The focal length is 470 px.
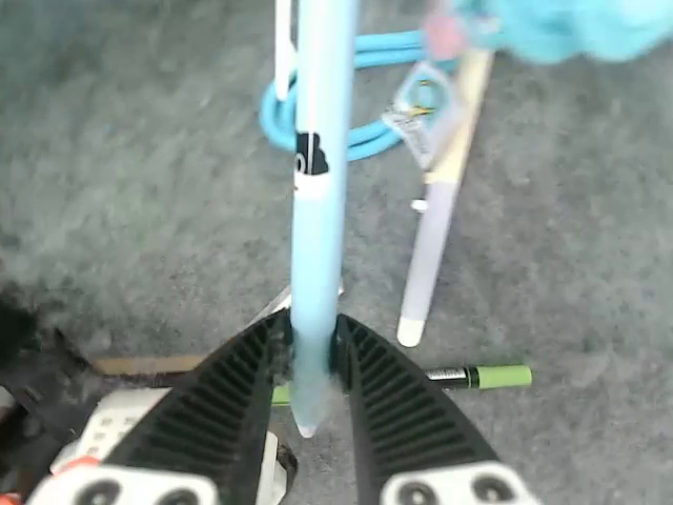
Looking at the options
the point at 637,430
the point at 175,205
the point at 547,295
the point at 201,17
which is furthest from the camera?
the point at 637,430

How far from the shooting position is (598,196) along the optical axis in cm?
21.5

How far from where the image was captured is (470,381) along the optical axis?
229 mm

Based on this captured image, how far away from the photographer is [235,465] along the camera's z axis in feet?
0.27

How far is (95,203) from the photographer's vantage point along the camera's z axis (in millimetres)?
202

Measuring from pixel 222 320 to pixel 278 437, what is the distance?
6.9 centimetres

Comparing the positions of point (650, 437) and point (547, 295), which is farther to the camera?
point (650, 437)

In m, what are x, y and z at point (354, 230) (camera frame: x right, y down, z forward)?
(0.004, -0.010, 0.213)

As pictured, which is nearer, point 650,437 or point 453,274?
point 453,274

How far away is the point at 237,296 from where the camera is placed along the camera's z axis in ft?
0.72

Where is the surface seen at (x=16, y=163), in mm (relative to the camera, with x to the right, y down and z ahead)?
(-136, -37, 195)

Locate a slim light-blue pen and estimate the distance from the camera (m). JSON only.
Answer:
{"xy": [321, 158], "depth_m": 0.105}

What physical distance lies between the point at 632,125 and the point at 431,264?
104 mm

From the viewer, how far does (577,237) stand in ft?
0.72

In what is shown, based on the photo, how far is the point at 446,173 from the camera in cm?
20.4

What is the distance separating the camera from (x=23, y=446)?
0.764ft

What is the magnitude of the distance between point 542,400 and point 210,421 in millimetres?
208

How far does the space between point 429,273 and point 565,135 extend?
83 mm
